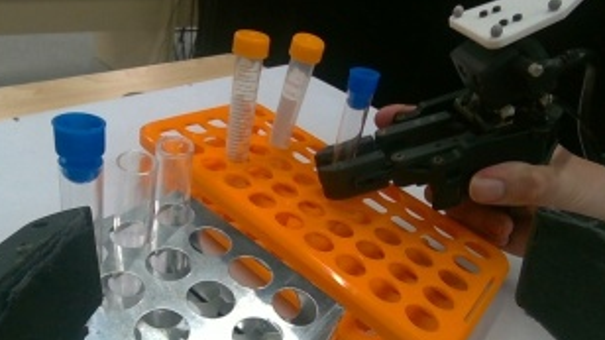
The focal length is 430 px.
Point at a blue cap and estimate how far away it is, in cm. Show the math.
Position in the image: (79, 126)
Edge pixels: (78, 113), (78, 181)
Size in pixels = 181 - 113 = 68 px
Actual size ~ 2.3 cm
Depth = focal length * actual size / size in pixels = 430 * 2.3 / 68 = 14.5 cm
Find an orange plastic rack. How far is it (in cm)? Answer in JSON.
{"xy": [403, 266], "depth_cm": 24.6}
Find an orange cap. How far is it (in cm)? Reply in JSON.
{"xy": [250, 48], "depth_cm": 24.8}
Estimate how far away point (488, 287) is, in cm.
24.8
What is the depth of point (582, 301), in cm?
7.8
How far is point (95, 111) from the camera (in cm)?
40.4
